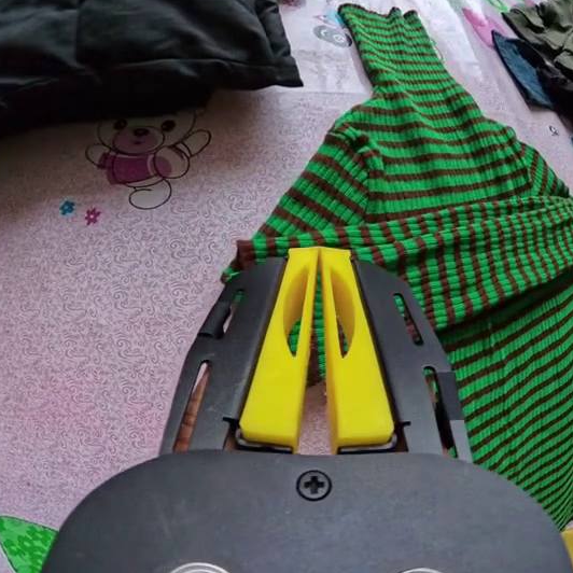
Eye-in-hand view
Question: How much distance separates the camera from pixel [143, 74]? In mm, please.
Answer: About 190 mm.

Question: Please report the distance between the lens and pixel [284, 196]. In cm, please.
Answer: About 26.4 cm.

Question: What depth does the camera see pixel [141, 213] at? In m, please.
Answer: About 0.251 m.

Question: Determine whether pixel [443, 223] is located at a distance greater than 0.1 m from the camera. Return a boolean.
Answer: True

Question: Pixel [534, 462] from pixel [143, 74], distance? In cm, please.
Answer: About 59.2 cm.

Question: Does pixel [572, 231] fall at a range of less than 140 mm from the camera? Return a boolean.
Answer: False

